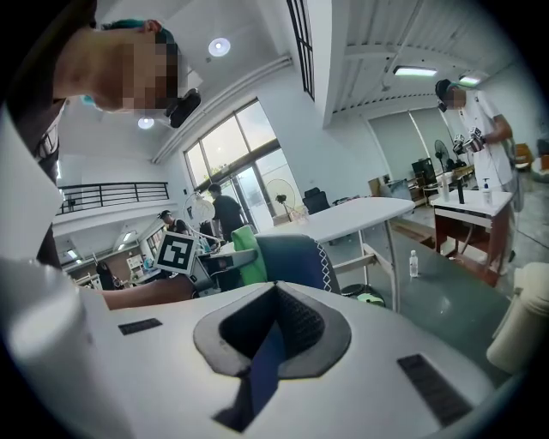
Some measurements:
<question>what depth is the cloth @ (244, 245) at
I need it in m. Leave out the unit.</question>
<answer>0.28</answer>
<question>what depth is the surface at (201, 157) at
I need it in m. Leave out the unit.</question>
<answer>4.12</answer>
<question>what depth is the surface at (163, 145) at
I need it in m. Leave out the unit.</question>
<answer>3.81</answer>
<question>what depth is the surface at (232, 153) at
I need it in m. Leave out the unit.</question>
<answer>3.82</answer>
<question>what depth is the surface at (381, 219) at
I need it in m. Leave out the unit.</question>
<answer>0.34</answer>
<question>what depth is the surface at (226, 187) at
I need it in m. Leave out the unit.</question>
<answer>4.05</answer>
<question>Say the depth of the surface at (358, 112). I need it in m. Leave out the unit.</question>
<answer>2.49</answer>
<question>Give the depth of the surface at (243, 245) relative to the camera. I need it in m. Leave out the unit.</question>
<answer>0.28</answer>
